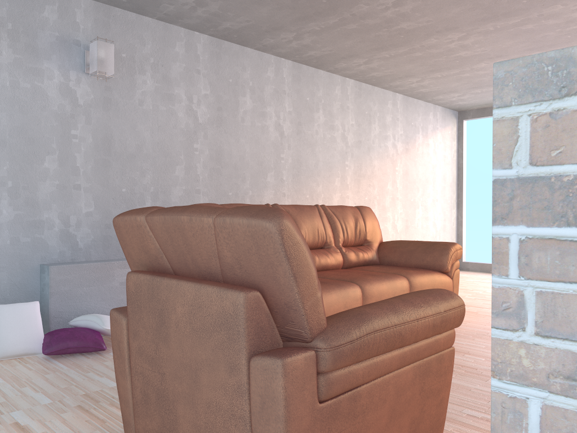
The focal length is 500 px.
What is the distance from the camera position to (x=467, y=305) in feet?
15.8

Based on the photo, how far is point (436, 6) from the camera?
150 inches

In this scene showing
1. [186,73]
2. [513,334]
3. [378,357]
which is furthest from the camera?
[186,73]

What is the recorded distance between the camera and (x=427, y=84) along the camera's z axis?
20.2 feet

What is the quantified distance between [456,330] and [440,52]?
8.89ft

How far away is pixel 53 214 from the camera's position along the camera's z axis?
3527 mm

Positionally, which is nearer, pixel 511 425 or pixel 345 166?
pixel 511 425

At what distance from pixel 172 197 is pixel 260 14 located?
1.65 m

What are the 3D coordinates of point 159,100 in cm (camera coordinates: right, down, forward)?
(-106, -96, 411)

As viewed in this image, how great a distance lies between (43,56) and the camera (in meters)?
3.47

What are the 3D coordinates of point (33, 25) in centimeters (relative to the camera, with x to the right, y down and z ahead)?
(-175, -131, 342)

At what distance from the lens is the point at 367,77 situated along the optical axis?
5.82 meters

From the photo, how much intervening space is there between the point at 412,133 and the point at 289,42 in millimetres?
2848

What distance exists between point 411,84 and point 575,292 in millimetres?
6039

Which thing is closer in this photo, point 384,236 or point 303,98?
point 303,98

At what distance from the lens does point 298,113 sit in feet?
17.3

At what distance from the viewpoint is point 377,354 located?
4.64ft

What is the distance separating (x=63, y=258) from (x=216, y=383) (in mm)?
2639

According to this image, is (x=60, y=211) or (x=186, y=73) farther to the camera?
(x=186, y=73)

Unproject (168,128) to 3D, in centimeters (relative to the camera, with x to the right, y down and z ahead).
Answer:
(-100, -74, 417)

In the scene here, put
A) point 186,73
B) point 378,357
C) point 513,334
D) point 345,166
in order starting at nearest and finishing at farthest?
1. point 513,334
2. point 378,357
3. point 186,73
4. point 345,166

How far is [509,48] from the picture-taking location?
4785mm

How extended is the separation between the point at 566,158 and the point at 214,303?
3.37 feet
